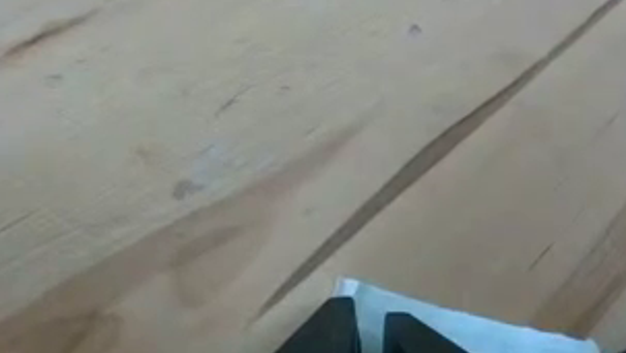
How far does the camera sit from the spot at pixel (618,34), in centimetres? 15.2 cm
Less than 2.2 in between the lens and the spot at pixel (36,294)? no
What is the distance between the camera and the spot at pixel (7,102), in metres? 0.099 m
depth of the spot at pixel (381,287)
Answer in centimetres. 11.2 cm
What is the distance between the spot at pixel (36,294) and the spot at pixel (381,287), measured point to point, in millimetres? 54 mm
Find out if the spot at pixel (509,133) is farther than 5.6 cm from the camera yes
